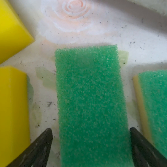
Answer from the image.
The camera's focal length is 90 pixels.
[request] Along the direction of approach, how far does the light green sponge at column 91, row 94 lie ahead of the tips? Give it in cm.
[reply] About 1.4 centimeters, forward only.
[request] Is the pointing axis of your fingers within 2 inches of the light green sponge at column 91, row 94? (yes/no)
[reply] Yes.
